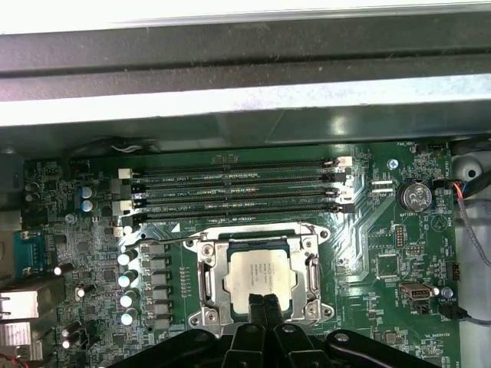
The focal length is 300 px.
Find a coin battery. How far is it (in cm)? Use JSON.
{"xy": [416, 194], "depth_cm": 21.0}
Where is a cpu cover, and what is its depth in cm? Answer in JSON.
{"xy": [209, 278], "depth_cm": 20.6}
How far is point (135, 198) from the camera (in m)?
0.20
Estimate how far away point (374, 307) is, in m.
0.22
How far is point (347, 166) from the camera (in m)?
0.20
